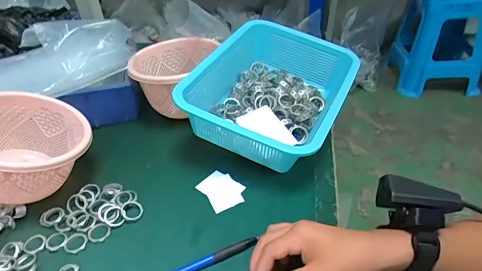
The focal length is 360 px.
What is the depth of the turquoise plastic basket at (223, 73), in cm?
53.4
